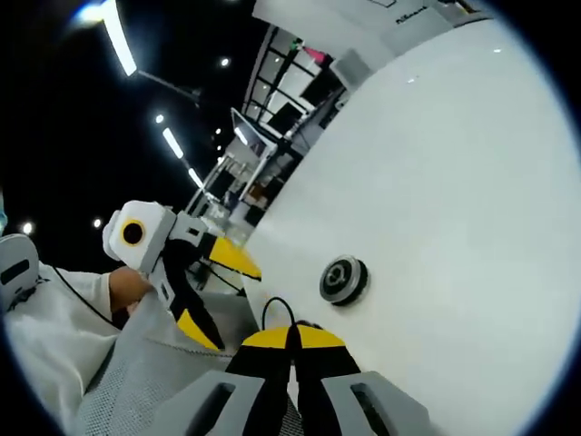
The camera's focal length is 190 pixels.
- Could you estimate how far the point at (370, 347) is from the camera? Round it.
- Approximately 10 centimeters
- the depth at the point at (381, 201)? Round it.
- Approximately 19 centimeters
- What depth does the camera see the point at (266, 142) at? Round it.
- Approximately 68 centimeters
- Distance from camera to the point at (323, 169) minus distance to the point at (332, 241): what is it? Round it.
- Approximately 19 centimeters
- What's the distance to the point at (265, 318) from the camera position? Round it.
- Approximately 24 centimeters
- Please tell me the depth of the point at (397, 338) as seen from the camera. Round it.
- Approximately 9 centimeters
